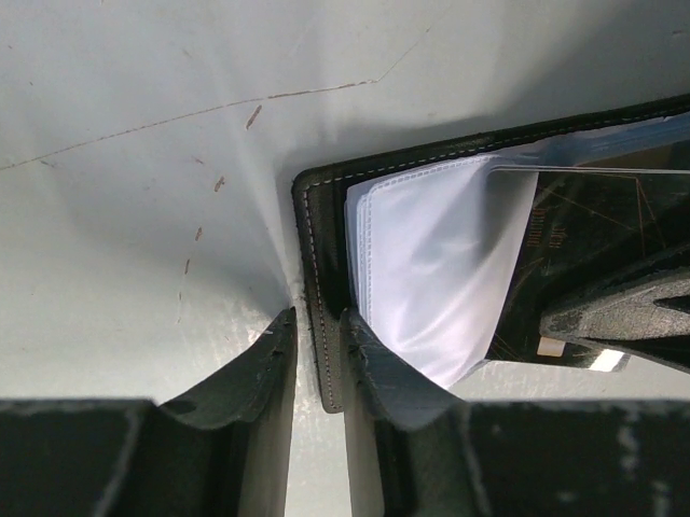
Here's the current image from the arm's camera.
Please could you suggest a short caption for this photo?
Gripper at the edge of a stitched black case
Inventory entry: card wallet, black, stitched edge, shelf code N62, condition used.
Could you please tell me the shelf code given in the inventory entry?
N62
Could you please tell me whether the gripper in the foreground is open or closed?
It is nearly closed, with only a narrow gap between its fingertips.
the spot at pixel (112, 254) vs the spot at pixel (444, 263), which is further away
The spot at pixel (444, 263) lies farther out.
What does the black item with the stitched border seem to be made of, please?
Leather or imitation leather
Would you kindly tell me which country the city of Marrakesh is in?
Marrakesh is in Morocco.
